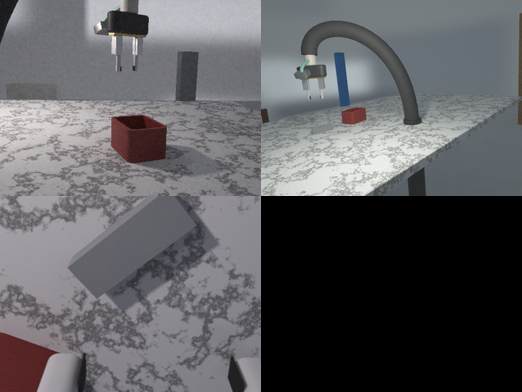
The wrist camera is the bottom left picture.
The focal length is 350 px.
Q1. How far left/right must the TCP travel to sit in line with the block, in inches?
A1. left: 0.4 inches

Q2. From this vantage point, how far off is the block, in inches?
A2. about 9.9 inches

